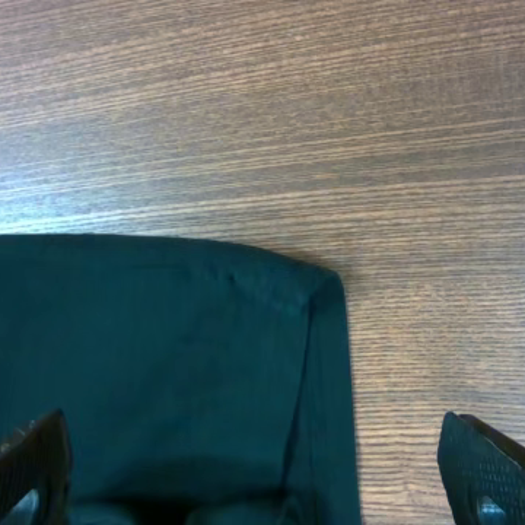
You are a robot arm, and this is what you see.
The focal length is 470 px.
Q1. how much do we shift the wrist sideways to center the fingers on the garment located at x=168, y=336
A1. 49 mm to the left.

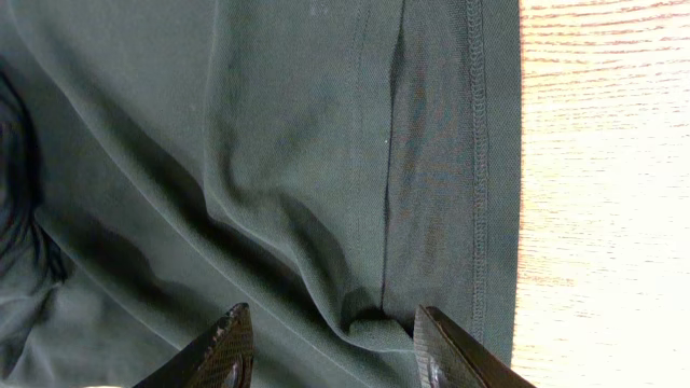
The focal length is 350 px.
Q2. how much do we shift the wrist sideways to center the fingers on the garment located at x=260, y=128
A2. 45 mm to the left.

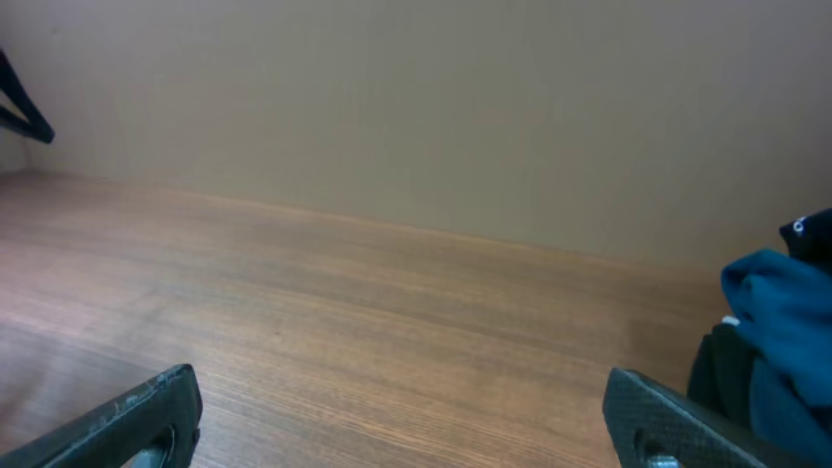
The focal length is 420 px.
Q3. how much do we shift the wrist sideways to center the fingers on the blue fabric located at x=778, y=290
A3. 266 mm to the right.

